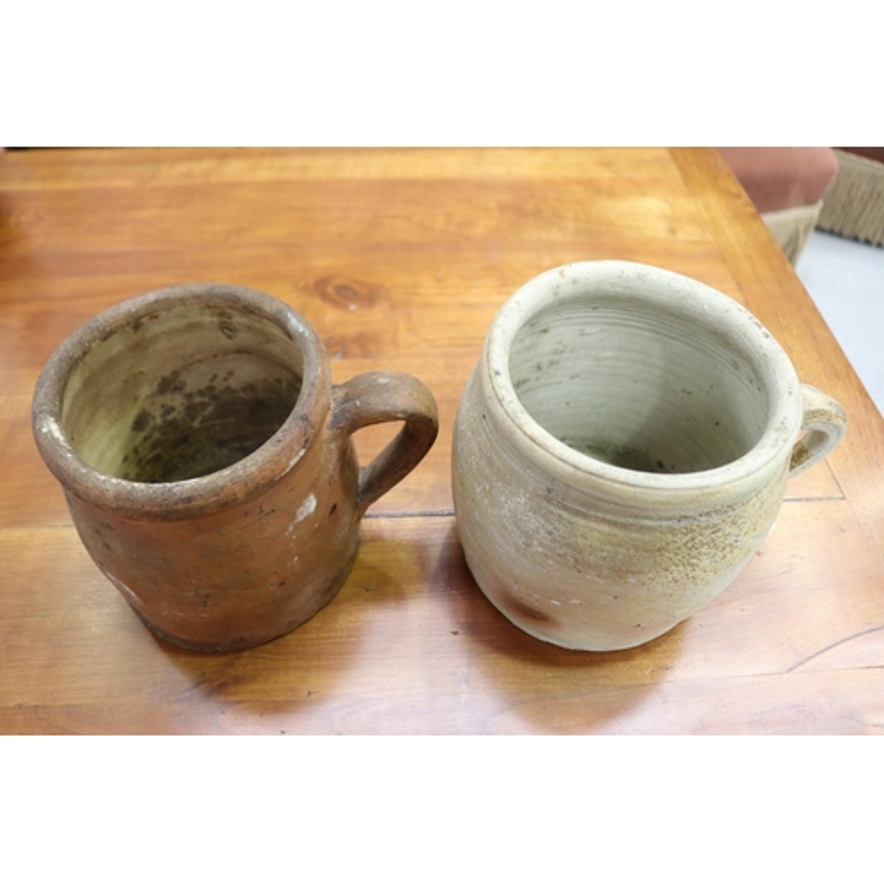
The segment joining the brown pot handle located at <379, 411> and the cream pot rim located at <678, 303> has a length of 15.1cm.
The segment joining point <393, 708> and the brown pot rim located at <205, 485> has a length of 16.9cm.
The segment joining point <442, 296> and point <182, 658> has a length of 29.7cm.
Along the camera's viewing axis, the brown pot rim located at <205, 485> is 49.3cm out.
